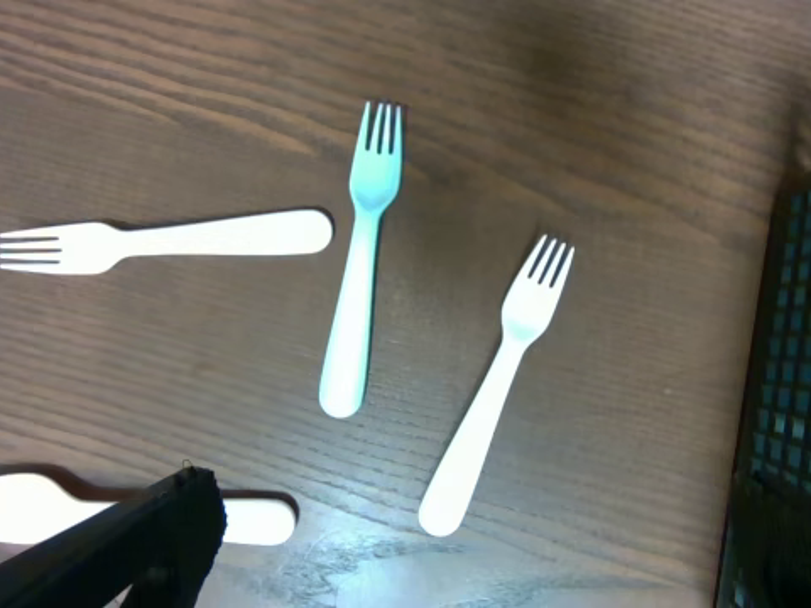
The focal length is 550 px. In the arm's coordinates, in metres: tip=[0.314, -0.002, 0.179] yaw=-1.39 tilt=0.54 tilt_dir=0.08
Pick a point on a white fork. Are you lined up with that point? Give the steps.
White fork: pixel (73, 247)
Where the gripper would land: (445, 400)
Offset right in the picture ≈ -0.191 m
Offset up in the picture ≈ 0.075 m
Picture right, in the arm's axes = (cos(yaw), sin(yaw)) = (cos(-1.39), sin(-1.39)) = (0.180, -0.984)
Picture up, in the arm's axes = (-sin(yaw), cos(yaw)) = (0.984, 0.180)
Move = offset right * picture right + offset up * picture up = -0.191 * (0.180, -0.984) + 0.075 * (0.984, 0.180) = (0.039, 0.201) m
New position = tip + move = (0.314, -0.002) + (0.039, 0.201) = (0.353, 0.199) m
Distance to move = sqrt(0.039^2 + 0.201^2) = 0.205 m
Lined up (within 0.02 m)? 0.205 >= 0.02, so no
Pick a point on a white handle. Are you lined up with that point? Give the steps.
White handle: pixel (453, 483)
Where the gripper would land: (445, 400)
Offset right in the picture ≈ 0.005 m
Offset up in the picture ≈ -0.043 m
Picture right, in the arm's axes = (cos(yaw), sin(yaw)) = (cos(-1.39), sin(-1.39)) = (0.180, -0.984)
Picture up, in the arm's axes = (-sin(yaw), cos(yaw)) = (0.984, 0.180)
Move = offset right * picture right + offset up * picture up = 0.005 * (0.180, -0.984) + (-0.043) * (0.984, 0.180) = (-0.041, -0.013) m
New position = tip + move = (0.314, -0.002) + (-0.041, -0.013) = (0.273, -0.015) m
Distance to move = sqrt((-0.041)^2 + (-0.013)^2) = 0.043 m
Lined up (within 0.02 m)? 0.043 >= 0.02, so no
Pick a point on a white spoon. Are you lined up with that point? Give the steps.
White spoon: pixel (14, 509)
Where the gripper would land: (445, 400)
Offset right in the picture ≈ -0.209 m
Offset up in the picture ≈ -0.055 m
Picture right, in the arm's axes = (cos(yaw), sin(yaw)) = (cos(-1.39), sin(-1.39)) = (0.180, -0.984)
Picture up, in the arm's axes = (-sin(yaw), cos(yaw)) = (0.984, 0.180)
Move = offset right * picture right + offset up * picture up = -0.209 * (0.180, -0.984) + (-0.055) * (0.984, 0.180) = (-0.092, 0.196) m
New position = tip + move = (0.314, -0.002) + (-0.092, 0.196) = (0.222, 0.194) m
Distance to move = sqrt((-0.092)^2 + 0.196^2) = 0.217 m
Lined up (within 0.02 m)? 0.217 >= 0.02, so no
